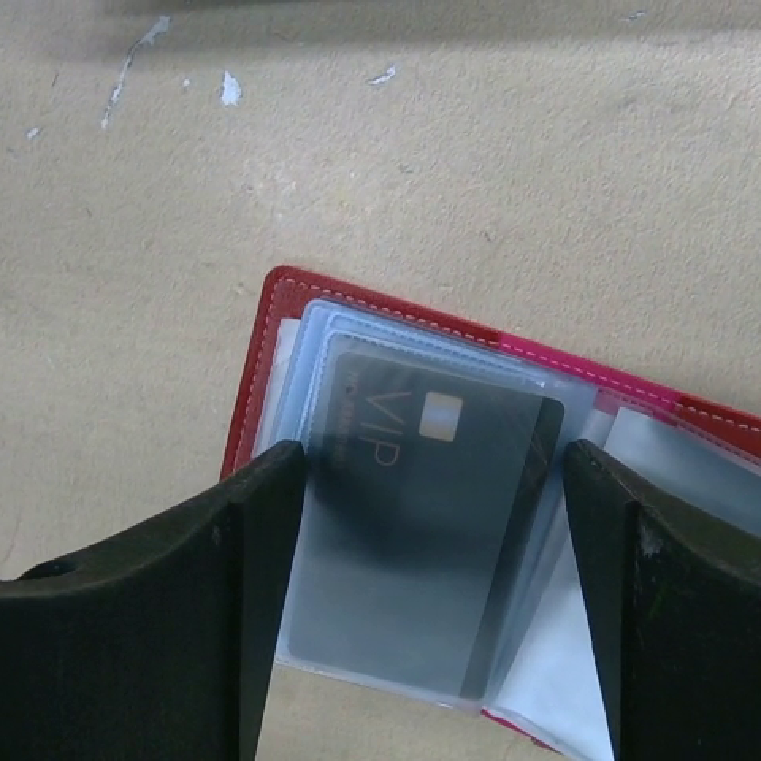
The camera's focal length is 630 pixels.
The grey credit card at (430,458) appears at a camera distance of 146 mm.
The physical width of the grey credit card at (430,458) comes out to 52 mm.
